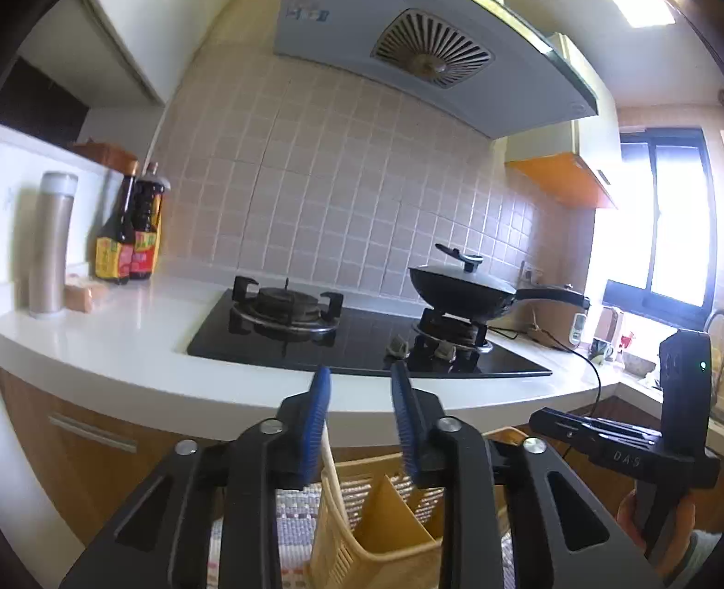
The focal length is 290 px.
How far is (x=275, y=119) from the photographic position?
2.320 ft

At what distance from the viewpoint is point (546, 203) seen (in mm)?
1117

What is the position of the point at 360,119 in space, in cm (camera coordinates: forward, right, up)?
(78.7, -0.5, 56.0)

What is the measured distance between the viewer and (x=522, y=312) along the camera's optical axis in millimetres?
1138

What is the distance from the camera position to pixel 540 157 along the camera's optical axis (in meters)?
0.823

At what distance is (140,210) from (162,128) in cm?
32.2

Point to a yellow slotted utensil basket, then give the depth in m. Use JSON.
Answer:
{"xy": [375, 546], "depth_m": 0.155}

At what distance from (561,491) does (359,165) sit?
35.35 inches

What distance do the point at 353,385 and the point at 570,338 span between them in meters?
0.999

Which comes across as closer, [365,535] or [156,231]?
[365,535]

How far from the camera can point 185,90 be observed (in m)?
0.581

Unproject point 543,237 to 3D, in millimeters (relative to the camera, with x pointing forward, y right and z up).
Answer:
(1145, 866, 278)

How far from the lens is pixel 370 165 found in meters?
0.832

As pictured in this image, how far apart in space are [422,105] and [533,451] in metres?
1.071

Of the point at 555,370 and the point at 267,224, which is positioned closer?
the point at 555,370

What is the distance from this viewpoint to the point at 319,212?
0.813m

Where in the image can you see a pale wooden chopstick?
(329, 463)

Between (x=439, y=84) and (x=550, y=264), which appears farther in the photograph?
(x=550, y=264)

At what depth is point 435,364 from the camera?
1.505 ft
